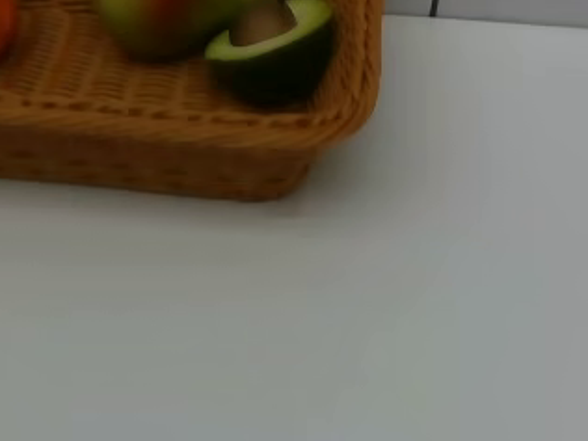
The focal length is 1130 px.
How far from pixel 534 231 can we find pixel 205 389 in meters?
0.19

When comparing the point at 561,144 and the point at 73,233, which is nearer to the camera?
the point at 73,233

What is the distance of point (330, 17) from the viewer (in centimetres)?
58.9

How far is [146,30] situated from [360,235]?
15.8 cm

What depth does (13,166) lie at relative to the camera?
0.56 metres

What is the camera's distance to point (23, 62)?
62.6 cm

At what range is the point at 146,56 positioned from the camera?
2.034 feet

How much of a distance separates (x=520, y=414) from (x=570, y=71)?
0.829 ft

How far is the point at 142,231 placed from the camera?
54.7cm

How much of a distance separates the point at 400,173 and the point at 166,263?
0.446 feet

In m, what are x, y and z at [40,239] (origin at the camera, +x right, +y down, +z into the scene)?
(-0.122, 0.009, 0.538)

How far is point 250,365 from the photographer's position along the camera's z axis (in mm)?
491

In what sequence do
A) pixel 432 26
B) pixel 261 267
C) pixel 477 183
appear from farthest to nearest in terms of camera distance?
pixel 432 26 > pixel 477 183 > pixel 261 267

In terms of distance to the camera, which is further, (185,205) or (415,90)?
(415,90)

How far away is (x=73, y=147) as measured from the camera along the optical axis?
535 mm

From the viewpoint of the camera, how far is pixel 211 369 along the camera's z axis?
1.599ft

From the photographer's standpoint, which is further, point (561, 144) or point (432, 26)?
point (432, 26)

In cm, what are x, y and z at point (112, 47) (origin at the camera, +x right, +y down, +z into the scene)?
(-10.2, -9.7, 64.1)

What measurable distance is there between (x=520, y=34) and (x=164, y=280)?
286 mm

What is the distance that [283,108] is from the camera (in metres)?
0.60

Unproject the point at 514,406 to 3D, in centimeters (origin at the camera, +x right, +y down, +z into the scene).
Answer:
(9.3, 7.9, 48.7)

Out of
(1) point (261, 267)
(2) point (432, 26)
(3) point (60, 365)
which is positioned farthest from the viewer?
(2) point (432, 26)

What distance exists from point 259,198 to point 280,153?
0.05 meters
